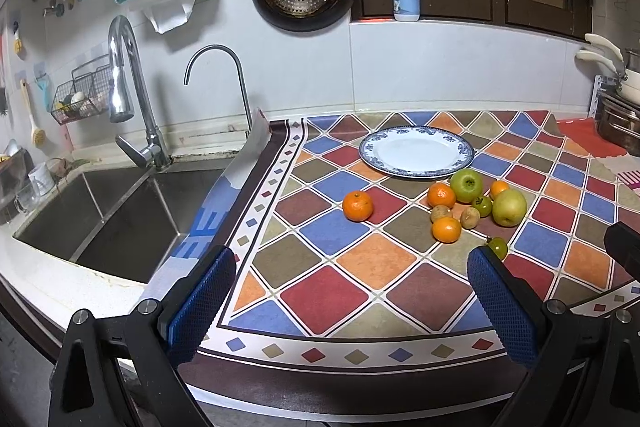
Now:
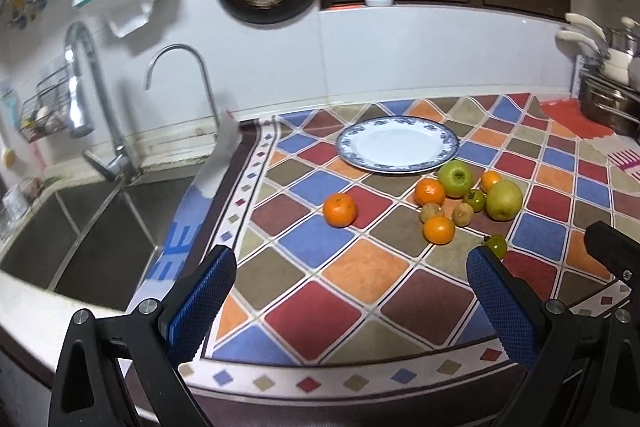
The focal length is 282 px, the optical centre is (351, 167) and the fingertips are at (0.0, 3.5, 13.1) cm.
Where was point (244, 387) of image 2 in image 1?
[254, 353]
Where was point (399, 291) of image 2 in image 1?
[405, 281]
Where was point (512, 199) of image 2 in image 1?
[516, 207]
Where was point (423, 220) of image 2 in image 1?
[433, 220]
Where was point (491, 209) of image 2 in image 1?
[496, 215]
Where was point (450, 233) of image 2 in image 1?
[456, 233]
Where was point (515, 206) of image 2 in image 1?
[519, 213]
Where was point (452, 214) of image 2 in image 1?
[460, 217]
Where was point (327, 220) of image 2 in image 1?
[345, 214]
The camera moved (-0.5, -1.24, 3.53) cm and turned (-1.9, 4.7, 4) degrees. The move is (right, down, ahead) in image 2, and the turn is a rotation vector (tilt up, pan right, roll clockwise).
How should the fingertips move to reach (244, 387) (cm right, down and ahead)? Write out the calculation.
In image 1: (254, 353)
Lens distortion: too large to triangulate
Estimated depth ≈ 16.9 cm
Right of the camera ≈ -8.9 cm
Down from the camera ≈ 18.4 cm
From the fingertips = (right, down, depth) - fingertips = (-8.9, 18.4, 16.9) - (0.0, 3.5, 13.1) = (-8.9, 14.9, 3.8) cm
Would the fingertips close on that exact spot? no
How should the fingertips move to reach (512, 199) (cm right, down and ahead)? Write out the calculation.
In image 1: (516, 207)
Lens distortion: too large to triangulate
Estimated depth ≈ 29.7 cm
Right of the camera ≈ 19.3 cm
Down from the camera ≈ 3.9 cm
From the fingertips = (right, down, depth) - fingertips = (19.3, 3.9, 29.7) - (0.0, 3.5, 13.1) = (19.3, 0.4, 16.6) cm
Would the fingertips close on that exact spot? no
